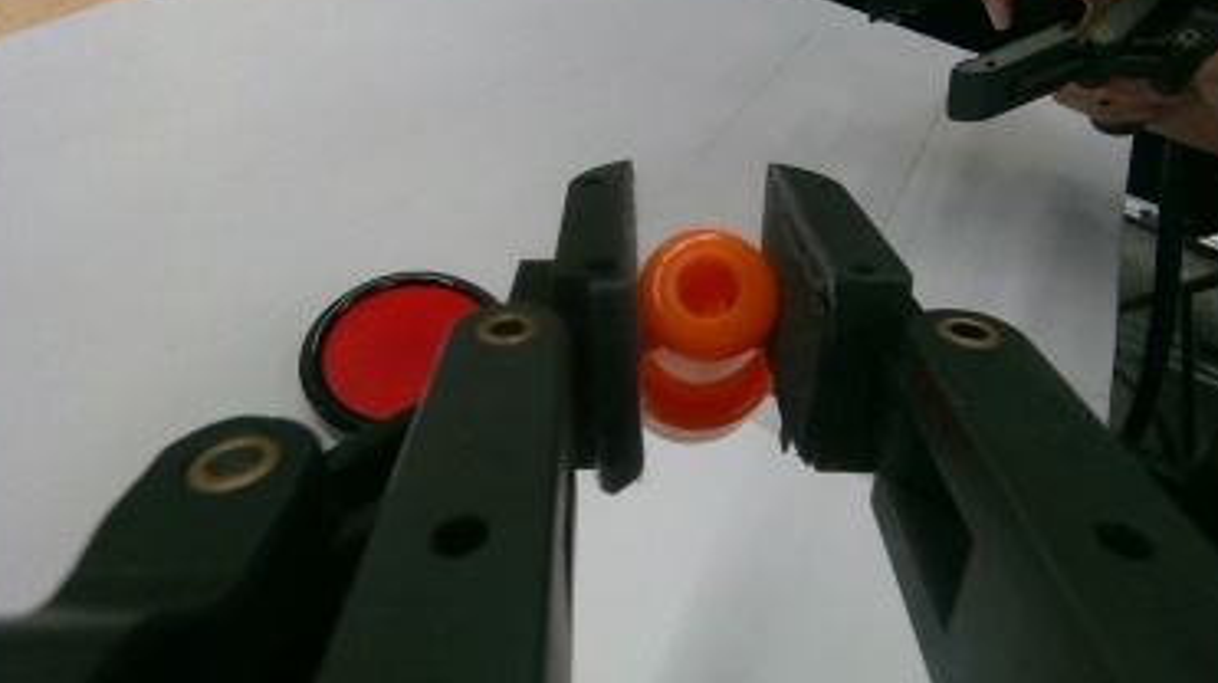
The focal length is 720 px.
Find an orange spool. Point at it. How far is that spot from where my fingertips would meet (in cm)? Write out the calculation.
Where the fingertips would meet: pixel (681, 261), depth ≈ 10.8 cm
Orange spool: pixel (704, 290), depth ≈ 10.5 cm
Forward = object depth − fingertip depth = 10.5 − 10.8 = -0.3 cm
Right of the fingertips ≈ 0.3 cm
Down from the fingertips ≈ 0.4 cm
Distance = √(forward² + right² + down²) = √((-0.3)² + 0.3² + 0.4²) = 0.6 cm
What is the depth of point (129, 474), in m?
0.203
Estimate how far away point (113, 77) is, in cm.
31.7
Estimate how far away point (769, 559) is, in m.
0.216
